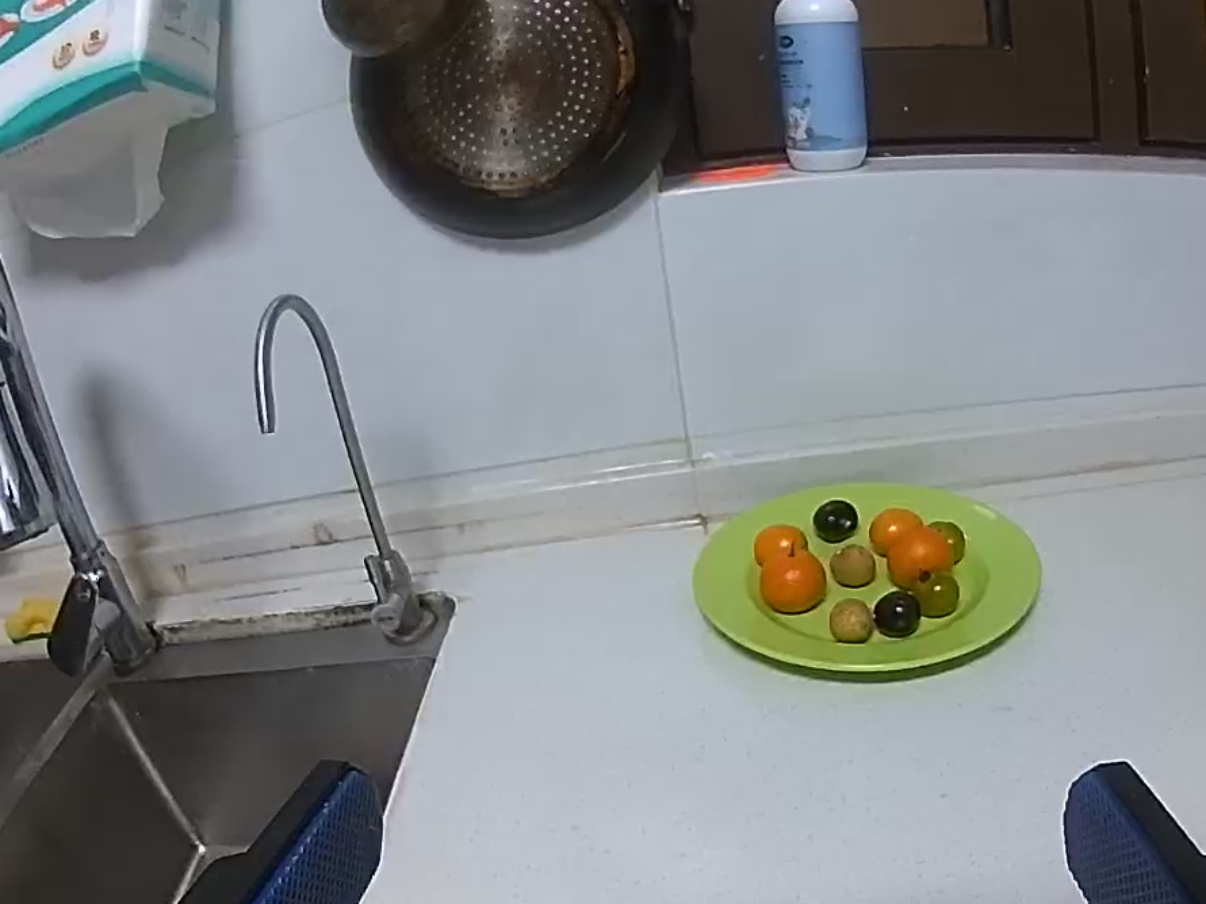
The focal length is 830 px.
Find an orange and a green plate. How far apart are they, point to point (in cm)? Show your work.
Orange: at (796, 581), depth: about 49.1 cm
Green plate: at (999, 574), depth: about 49.9 cm
Offset in the image plane: about 12.9 cm
Depth offset = 49.9 - 49.1 = 0.8 cm
Straight-line distance = sqrt(offset in the image plane^2 + depth offset^2) = sqrt(12.9^2 + 0.8^2) = 12.9 cm
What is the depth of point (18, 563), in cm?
61.3
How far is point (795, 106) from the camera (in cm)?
52.0
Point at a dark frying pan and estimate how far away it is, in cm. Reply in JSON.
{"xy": [540, 110], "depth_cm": 45.9}
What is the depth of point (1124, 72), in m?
0.56
